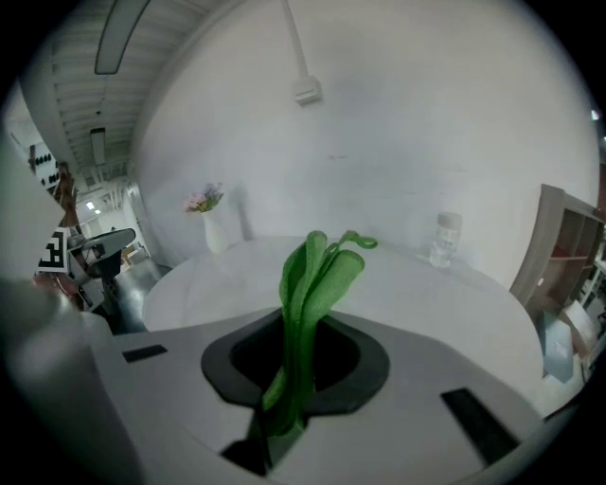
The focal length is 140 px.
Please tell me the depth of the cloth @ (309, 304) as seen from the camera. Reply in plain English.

It's about 8.7 cm away.

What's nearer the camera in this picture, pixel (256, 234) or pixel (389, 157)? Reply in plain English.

pixel (389, 157)

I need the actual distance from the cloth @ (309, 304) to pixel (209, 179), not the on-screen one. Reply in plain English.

I'd say 97.6 cm.

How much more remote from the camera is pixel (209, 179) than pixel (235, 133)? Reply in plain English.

Just about 19.6 cm.

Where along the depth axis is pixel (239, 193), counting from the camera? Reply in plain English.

Somewhere near 71.2 cm.

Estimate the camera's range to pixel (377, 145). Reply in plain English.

Pixel (377, 145) sits about 39.0 cm away.

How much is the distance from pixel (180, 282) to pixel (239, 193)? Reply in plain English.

Somewhere around 50.9 cm.

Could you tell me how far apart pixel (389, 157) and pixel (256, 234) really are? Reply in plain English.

Roughly 71.1 cm.

